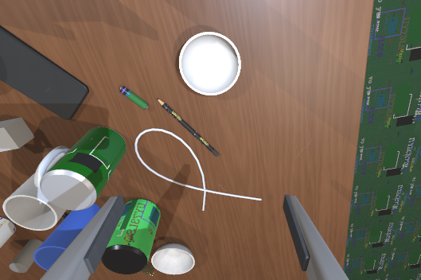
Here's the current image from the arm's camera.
(1) The mug at (x=32, y=207): nearer than 90 cm to the end effector's fingertips? Answer yes or no.
Solution: yes
(2) how far left or right do the fingers have to go to be in line with the phone
Solution: left 26.0 cm
(3) How far is the can at (x=83, y=169) laterally from where the fingertips are?
Solution: left 16.1 cm
(4) Is the phone beyond where the jaws end up after a 50 cm advance along their pointing direction? Answer yes or no.
Solution: no
(5) Would moving the gripper 6 cm in its pointing direction leave it still before the can at (x=83, y=169)? Answer yes or no.
Solution: yes
